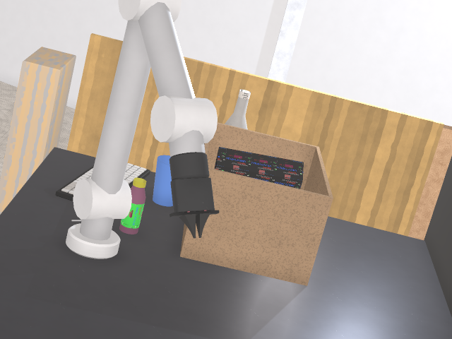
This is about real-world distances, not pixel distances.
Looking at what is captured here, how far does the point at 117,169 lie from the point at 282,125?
1.027 metres

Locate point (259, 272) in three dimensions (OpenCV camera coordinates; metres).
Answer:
(0.077, 0.235, 2.322)

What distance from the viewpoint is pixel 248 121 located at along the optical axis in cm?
308.7

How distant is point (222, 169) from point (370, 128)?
853 millimetres

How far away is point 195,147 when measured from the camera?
1.907 metres

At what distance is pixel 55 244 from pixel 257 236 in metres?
0.450

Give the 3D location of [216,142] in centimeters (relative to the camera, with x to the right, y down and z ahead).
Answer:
(-2.5, -7.0, 263.5)

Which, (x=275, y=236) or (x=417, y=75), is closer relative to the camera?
(x=275, y=236)

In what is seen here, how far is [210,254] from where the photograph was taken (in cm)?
231.0

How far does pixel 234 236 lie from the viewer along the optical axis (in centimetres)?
229.6

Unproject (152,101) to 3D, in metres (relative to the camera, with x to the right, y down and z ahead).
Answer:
(-0.224, -0.207, 3.087)

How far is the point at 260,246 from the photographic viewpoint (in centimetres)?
230.2

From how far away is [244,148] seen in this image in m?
2.640

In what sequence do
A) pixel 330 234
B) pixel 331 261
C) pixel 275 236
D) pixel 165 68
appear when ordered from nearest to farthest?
pixel 165 68, pixel 275 236, pixel 331 261, pixel 330 234

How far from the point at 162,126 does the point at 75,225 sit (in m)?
0.439

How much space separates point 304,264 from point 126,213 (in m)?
0.428

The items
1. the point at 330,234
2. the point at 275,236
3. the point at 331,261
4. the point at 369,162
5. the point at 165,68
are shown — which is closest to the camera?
the point at 165,68

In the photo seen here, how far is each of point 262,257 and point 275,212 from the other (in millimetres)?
112

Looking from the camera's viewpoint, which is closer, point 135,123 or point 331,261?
point 135,123

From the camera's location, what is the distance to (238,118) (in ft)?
8.785

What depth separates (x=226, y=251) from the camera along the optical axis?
230.7cm

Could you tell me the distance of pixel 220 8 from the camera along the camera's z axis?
5137 mm

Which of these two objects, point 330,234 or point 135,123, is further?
point 330,234
